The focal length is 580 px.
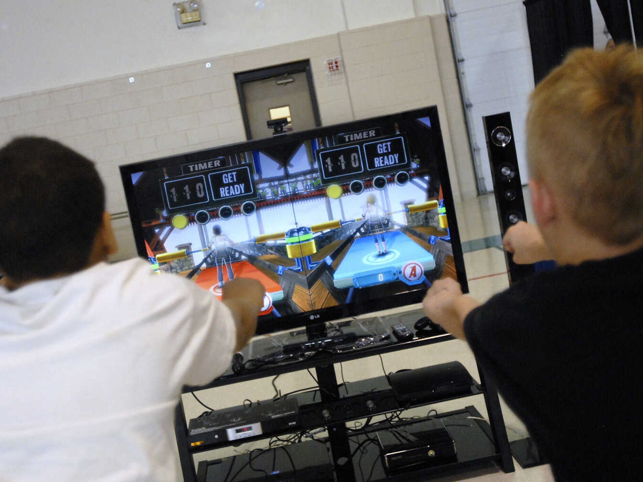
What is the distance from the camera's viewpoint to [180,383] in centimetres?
87

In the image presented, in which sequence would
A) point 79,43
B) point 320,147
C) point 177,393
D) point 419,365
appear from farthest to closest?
point 79,43 → point 419,365 → point 320,147 → point 177,393

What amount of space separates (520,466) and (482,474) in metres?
0.16

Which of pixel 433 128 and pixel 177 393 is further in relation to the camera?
pixel 433 128

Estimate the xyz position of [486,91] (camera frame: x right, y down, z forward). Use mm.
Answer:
(2235, -2037, 7958)

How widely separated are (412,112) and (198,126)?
18.3 feet

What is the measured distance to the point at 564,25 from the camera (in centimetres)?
611

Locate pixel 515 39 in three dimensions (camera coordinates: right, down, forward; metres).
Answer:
(2.65, -2.75, 8.02)

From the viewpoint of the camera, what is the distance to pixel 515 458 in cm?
232

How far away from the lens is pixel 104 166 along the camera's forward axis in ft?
24.0

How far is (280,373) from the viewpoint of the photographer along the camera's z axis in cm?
206

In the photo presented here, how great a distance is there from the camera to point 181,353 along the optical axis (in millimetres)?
868

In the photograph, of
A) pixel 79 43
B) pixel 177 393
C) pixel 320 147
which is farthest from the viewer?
pixel 79 43

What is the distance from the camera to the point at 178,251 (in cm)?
231

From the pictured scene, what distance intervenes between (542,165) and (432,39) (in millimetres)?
7220

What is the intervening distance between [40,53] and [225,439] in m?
6.67

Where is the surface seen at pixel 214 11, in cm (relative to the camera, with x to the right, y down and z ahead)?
(-134, -287, 727)

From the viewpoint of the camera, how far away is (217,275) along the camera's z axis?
7.63 ft

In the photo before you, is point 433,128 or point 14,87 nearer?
point 433,128

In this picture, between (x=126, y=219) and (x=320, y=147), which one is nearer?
(x=320, y=147)

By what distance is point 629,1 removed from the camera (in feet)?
16.7

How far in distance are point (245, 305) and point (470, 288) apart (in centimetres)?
341

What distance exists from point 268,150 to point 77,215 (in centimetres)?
143
